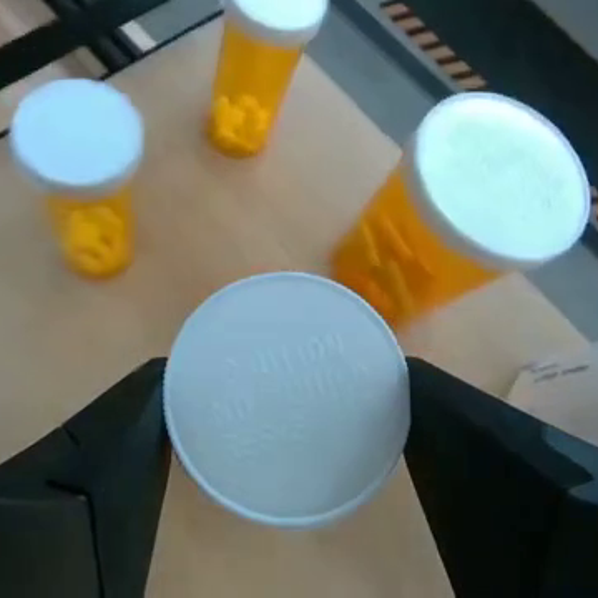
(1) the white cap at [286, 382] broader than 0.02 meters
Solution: yep
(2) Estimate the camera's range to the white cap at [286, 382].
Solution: Close to 0.093 meters.
